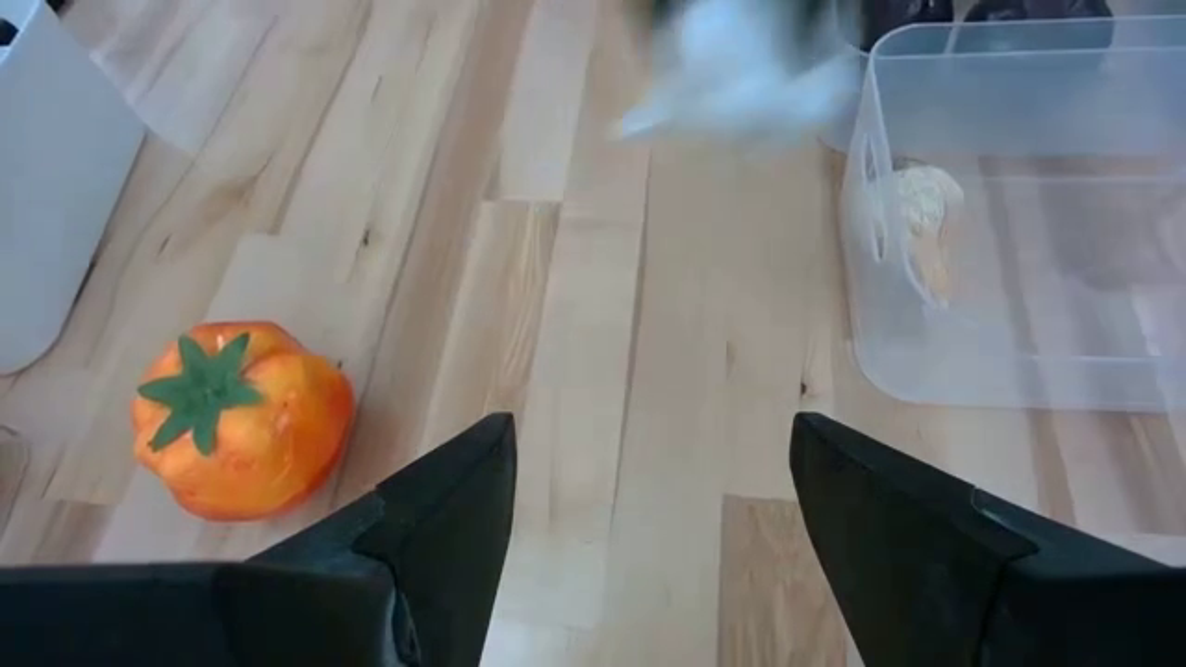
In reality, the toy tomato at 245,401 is 7.6 cm wide.
